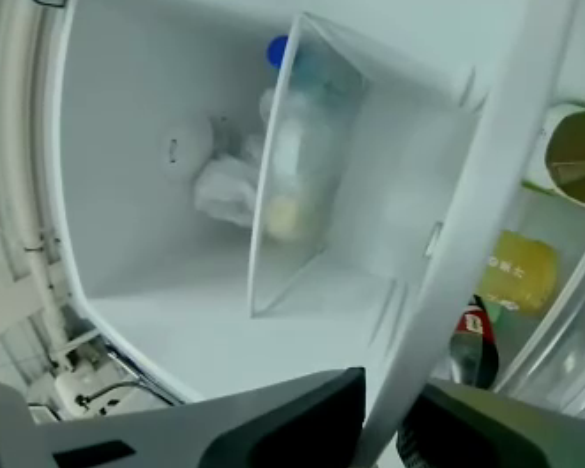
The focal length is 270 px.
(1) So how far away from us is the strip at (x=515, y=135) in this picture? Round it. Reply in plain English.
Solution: 4 cm from the camera.
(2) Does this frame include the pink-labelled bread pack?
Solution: Nope
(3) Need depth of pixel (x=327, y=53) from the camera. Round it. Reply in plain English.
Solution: I'd estimate 33 cm.
